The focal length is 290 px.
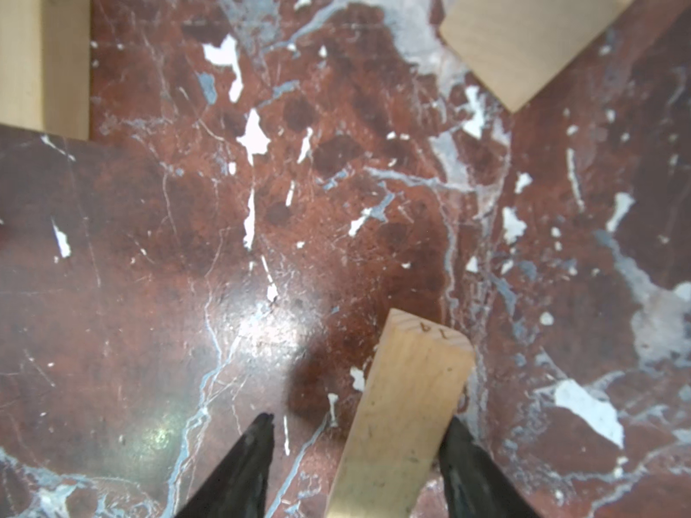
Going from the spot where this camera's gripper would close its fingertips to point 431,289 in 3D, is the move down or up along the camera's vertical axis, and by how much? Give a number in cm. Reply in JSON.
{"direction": "up", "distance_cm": 4.2}

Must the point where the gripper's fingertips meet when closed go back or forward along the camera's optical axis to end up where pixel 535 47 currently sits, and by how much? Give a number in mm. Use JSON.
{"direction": "back", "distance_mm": 25}

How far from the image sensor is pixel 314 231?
95mm

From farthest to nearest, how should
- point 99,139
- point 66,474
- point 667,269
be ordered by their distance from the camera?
point 66,474 → point 99,139 → point 667,269

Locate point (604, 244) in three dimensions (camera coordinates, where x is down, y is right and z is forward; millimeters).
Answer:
(-4, 75, 82)

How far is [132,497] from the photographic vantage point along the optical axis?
0.416 ft

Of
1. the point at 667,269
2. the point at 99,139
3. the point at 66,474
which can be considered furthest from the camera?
the point at 66,474

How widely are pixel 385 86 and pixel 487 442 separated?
0.112 m

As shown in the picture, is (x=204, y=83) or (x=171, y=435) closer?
(x=204, y=83)

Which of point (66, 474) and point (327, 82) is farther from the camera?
point (66, 474)

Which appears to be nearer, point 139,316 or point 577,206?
point 577,206

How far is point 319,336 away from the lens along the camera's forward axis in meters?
0.101

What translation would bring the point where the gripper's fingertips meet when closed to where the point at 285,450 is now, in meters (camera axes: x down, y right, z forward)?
(0.017, -0.024, 0.017)

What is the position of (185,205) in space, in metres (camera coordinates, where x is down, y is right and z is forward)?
(-0.017, -0.054, 0.100)

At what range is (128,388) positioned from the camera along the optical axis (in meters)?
0.117

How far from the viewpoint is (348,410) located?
0.340 feet

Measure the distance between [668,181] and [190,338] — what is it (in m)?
0.156

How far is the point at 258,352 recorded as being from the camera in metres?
0.105

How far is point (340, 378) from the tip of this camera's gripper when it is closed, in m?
0.015

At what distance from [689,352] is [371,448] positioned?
0.098m

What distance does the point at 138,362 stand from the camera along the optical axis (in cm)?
11.4

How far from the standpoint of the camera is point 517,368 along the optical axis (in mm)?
92

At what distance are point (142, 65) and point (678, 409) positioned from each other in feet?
0.639

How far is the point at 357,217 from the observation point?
0.302ft

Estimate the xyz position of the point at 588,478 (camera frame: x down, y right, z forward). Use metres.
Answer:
(0.068, 0.081, 0.094)

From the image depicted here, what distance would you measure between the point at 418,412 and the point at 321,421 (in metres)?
0.040

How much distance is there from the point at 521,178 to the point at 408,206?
0.107 feet
